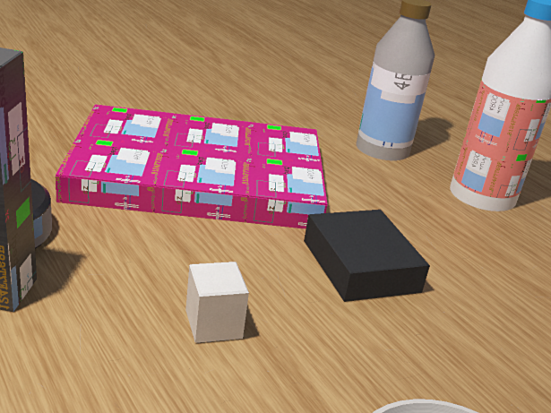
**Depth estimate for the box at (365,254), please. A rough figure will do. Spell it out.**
five hundred fifty-two millimetres

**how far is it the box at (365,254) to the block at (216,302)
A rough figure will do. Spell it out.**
one hundred forty-three millimetres

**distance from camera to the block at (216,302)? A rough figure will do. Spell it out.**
four hundred sixty-five millimetres

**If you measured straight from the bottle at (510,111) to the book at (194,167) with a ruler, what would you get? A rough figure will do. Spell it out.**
two hundred ninety-five millimetres

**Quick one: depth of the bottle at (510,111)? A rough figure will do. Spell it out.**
six hundred fifty-five millimetres

